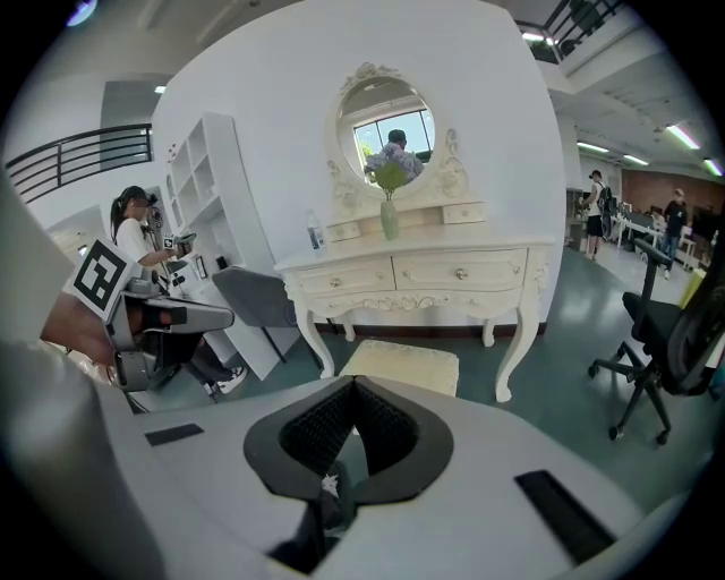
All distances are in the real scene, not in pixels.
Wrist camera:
### Judging from the image, how far is the spot at (x=220, y=342) from the spot at (x=330, y=173)? Roughly is fine.
64 inches

### Check: the spot at (x=403, y=351) nearer than 10 inches to camera?
no

### Could you figure out which of the spot at (x=332, y=344) and the spot at (x=330, y=173) is farther away?
the spot at (x=332, y=344)

### Give me the range from the camera to the spot at (x=256, y=221). Roughly is fine.
42 inches

